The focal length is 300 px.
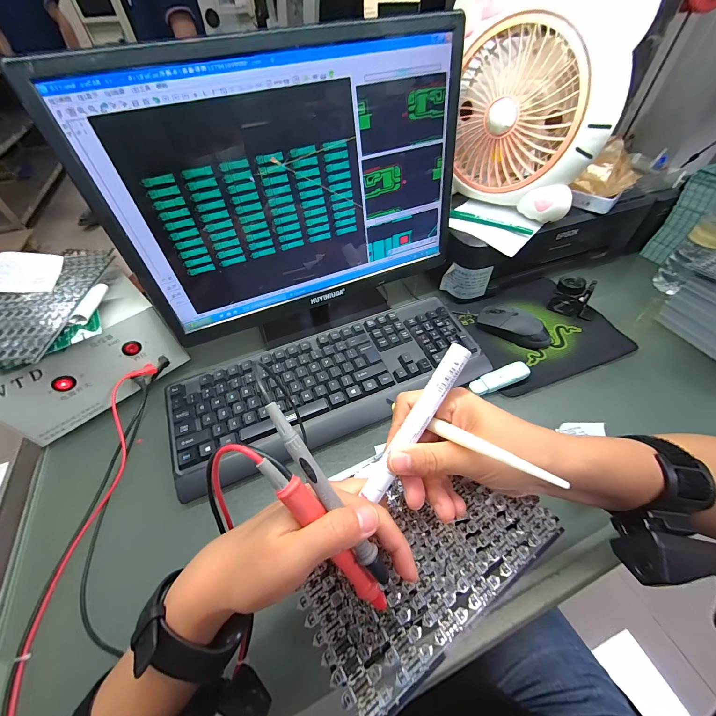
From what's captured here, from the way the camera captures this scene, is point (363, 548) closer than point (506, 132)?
Yes

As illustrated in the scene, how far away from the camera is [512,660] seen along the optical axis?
408 mm

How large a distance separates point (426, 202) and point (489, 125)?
13.6cm

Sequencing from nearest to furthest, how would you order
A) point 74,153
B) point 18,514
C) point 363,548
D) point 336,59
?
point 363,548 < point 74,153 < point 336,59 < point 18,514

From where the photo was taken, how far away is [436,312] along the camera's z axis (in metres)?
0.487

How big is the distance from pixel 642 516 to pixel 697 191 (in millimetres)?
628

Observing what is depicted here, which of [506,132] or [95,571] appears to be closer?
[95,571]

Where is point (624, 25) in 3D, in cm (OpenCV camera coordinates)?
(29.7, -37.0, 33.8)

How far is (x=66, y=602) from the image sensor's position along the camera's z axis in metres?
0.293

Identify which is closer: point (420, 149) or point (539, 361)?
point (420, 149)

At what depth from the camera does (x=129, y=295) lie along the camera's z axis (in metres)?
0.414

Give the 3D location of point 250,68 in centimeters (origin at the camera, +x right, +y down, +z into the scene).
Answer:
(-10.4, -28.0, 29.4)

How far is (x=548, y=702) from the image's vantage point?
376 millimetres

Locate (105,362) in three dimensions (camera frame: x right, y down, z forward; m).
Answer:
(-0.328, 0.006, 0.395)

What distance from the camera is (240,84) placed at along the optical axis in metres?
0.298

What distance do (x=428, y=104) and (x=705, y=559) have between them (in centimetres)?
50.7

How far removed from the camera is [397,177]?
1.346 feet

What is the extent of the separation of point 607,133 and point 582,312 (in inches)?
9.87

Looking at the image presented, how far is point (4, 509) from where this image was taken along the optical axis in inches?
14.06

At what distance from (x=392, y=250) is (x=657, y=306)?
1.694ft

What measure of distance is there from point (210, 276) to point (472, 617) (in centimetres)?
65.7

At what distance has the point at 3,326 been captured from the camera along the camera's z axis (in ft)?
1.143

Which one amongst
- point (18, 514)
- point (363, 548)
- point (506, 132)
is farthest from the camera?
point (506, 132)
